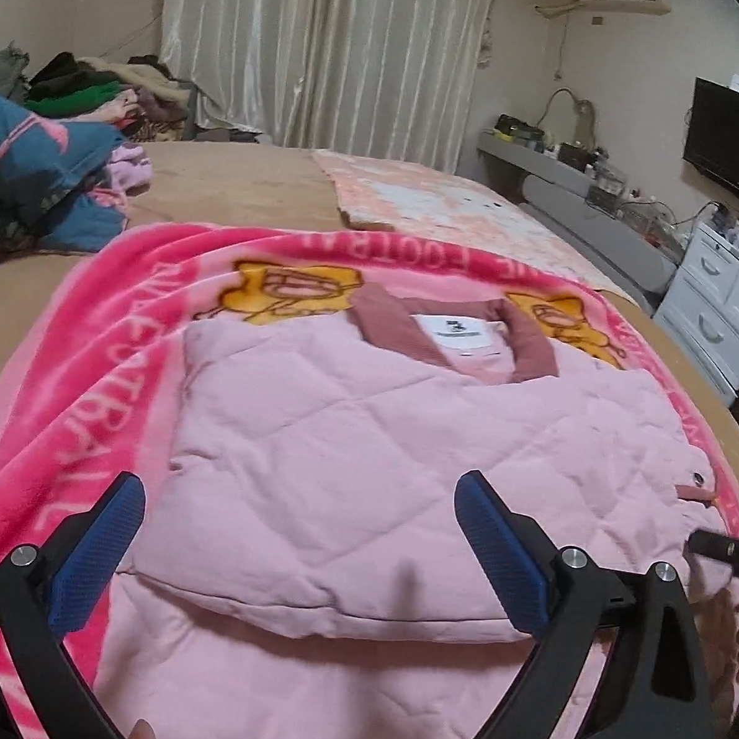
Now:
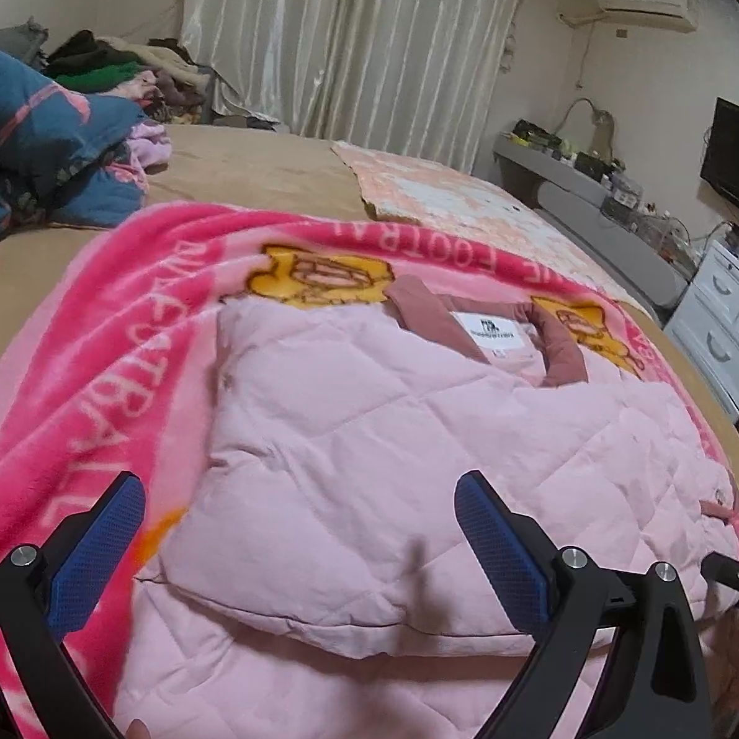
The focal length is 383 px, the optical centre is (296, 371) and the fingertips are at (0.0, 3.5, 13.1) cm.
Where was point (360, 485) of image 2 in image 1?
[292, 481]
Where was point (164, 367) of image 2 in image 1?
[141, 384]
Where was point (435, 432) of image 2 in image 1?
[367, 432]
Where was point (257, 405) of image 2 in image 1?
[209, 415]
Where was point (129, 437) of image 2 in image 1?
[110, 449]
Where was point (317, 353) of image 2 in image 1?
[263, 366]
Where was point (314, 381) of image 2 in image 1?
[260, 391]
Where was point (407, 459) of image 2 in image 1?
[338, 457]
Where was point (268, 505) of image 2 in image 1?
[211, 501]
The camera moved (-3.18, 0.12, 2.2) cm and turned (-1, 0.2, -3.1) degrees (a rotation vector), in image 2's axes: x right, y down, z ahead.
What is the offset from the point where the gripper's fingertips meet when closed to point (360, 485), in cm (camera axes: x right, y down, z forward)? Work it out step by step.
In image 1: (292, 481)
Lens distortion: small
With the camera's turn undone = (292, 481) rotated by (1, -0.2, 3.1) degrees = (285, 473)
Shift in x = 285 - 360 = -75 px
Pixels from centre = 285 - 296 = -11 px
Depth = (focal length * move right - pixels from centre * move ahead) / shift = (383 * (-3.18) - (-11) * 2.2) / (-75) = (-1217.94 - (-24.2)) / (-75) = -1193.74 / (-75) = 15.9 cm
Right of the camera ~ 2.8 cm
Down from the camera ~ 5.0 cm
From the fingertips = (right, down, depth) - fingertips = (2.8, 5.0, 15.9) - (0.0, 3.5, 13.1) = (2.8, 1.5, 2.8) cm
Would closing now pinch that exact spot? no
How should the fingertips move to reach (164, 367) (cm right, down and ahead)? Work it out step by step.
In image 1: (141, 384)
Lens distortion: too large to triangulate
Depth ~ 28.4 cm
Right of the camera ~ -10.3 cm
Down from the camera ~ -0.3 cm
From the fingertips = (right, down, depth) - fingertips = (-10.3, -0.3, 28.4) - (0.0, 3.5, 13.1) = (-10.3, -3.8, 15.3) cm
Would closing now pinch that exact spot? no
